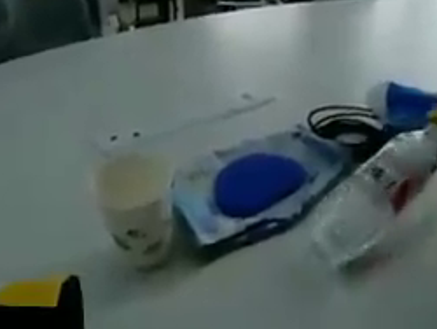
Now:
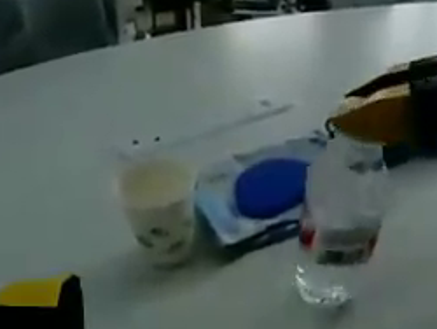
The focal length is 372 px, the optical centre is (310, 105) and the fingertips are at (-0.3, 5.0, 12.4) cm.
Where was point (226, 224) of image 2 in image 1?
[205, 224]
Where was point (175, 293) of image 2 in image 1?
[153, 295]
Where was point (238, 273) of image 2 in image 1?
[219, 274]
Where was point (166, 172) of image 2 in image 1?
[144, 169]
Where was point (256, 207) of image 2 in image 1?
[235, 205]
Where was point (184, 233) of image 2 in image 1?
[162, 234]
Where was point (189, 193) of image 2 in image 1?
[166, 191]
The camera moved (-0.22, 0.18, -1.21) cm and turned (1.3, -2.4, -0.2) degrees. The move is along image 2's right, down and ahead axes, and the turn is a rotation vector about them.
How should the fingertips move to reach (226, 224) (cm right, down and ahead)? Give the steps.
In image 1: (205, 224)
Lens distortion: too large to triangulate
Depth by eye ~ 34.5 cm
Right of the camera ~ -8.3 cm
Down from the camera ~ 11.7 cm
From the fingertips = (right, down, depth) - fingertips = (-8.3, 11.7, 34.5) - (-0.3, 5.0, 12.4) = (-8.0, 6.7, 22.1) cm
Between the fingers? no
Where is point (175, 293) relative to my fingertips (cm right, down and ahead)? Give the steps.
In image 1: (153, 295)
Lens distortion: too large to triangulate
Depth by eye ~ 28.7 cm
Right of the camera ~ -12.1 cm
Down from the camera ~ 16.8 cm
From the fingertips = (right, down, depth) - fingertips = (-12.1, 16.8, 28.7) - (-0.3, 5.0, 12.4) = (-11.8, 11.8, 16.3) cm
Between the fingers? no
